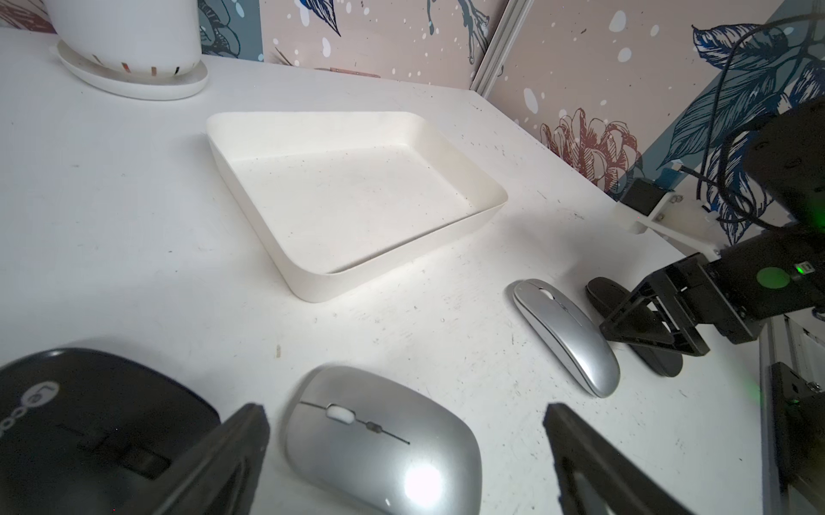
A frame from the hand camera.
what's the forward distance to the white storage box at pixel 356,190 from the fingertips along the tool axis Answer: 24.2cm.
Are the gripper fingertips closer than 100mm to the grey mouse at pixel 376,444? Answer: Yes.
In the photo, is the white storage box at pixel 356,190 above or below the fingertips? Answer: Above.
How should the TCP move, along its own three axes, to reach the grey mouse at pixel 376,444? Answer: 1.6cm left / 6.0cm down / 2.7cm forward.
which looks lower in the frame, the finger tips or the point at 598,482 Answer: The point at 598,482.
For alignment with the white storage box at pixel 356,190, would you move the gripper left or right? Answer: Left.
